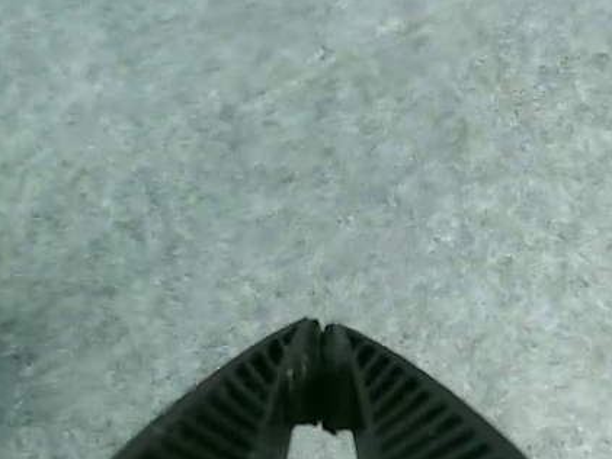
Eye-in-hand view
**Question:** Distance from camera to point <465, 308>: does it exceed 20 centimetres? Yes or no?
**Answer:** Yes

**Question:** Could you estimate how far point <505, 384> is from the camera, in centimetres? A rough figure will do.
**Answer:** ~26 centimetres

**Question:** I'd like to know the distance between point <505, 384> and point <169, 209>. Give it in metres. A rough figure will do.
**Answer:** ~0.15 metres

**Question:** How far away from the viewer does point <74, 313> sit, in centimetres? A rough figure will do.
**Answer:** ~26 centimetres

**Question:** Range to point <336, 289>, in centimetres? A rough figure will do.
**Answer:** ~26 centimetres

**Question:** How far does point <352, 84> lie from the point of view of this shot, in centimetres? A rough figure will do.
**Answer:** ~27 centimetres

